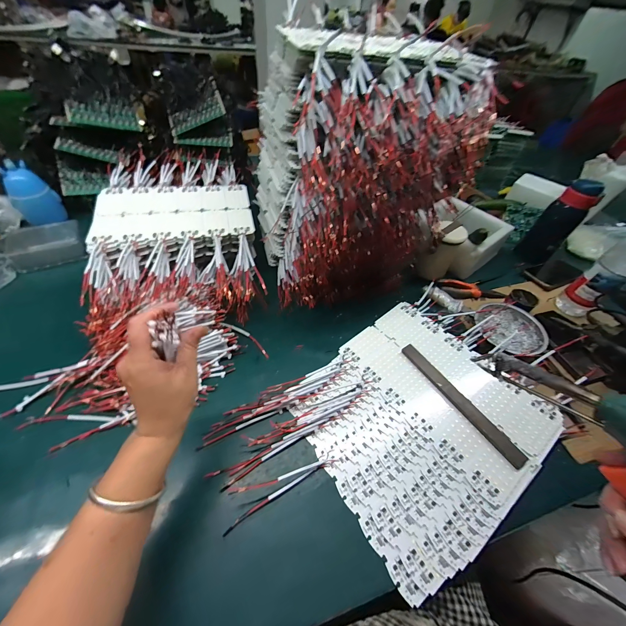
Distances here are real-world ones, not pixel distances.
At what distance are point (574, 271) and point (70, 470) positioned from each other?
3.755ft

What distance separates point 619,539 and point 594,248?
85.8 centimetres

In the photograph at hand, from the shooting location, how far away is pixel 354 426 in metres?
0.425

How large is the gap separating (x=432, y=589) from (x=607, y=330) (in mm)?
587

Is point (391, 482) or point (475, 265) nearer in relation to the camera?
point (391, 482)

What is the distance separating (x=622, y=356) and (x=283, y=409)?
1.932ft

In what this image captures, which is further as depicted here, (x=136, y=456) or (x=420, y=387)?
(x=420, y=387)

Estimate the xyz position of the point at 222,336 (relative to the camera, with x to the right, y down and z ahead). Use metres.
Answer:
(-0.160, 0.041, 0.485)

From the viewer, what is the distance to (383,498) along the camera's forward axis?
36.8 cm

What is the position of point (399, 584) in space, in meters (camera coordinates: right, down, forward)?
(0.100, 0.314, 0.318)

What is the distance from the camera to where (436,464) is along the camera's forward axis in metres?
0.382

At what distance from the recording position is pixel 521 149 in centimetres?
82.0

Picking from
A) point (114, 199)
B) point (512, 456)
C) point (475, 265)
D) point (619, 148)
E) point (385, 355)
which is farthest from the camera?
point (619, 148)

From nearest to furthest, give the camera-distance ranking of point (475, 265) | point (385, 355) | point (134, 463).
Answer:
1. point (134, 463)
2. point (385, 355)
3. point (475, 265)

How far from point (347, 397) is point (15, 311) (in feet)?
2.056

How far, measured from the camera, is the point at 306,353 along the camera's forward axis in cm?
52.0

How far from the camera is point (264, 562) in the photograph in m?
0.331

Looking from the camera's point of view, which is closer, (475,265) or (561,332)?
(561,332)

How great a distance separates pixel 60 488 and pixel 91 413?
0.097 metres

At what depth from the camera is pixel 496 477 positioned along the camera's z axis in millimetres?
363

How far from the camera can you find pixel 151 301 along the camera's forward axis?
467 millimetres

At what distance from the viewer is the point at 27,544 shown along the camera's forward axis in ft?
1.046

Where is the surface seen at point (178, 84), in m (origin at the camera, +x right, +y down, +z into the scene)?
(-0.325, -0.553, 0.665)
